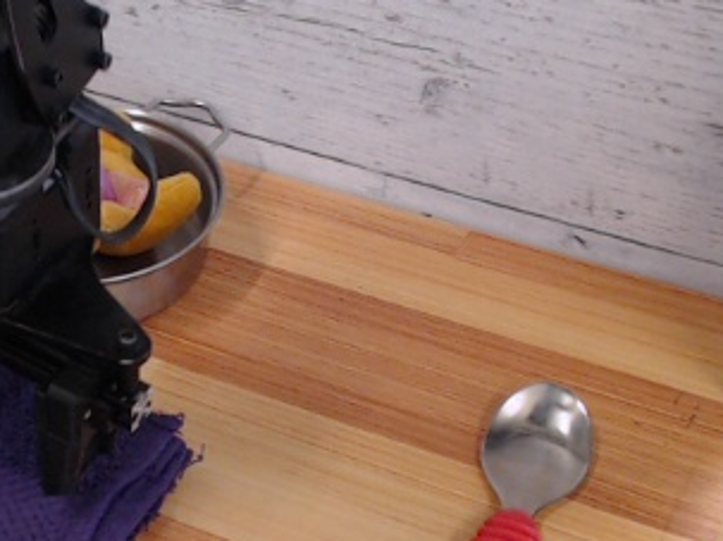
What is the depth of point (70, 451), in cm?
39.8
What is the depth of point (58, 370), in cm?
39.3
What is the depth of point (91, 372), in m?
0.384
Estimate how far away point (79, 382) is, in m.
0.385
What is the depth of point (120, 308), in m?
0.384
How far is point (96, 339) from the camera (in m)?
0.376
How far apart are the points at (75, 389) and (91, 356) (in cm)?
1.0
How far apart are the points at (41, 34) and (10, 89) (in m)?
0.018
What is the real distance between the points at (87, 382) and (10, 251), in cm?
4.1
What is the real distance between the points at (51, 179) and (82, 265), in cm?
3.1
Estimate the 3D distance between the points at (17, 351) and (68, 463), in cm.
3.4
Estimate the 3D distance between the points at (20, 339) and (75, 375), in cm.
2.4
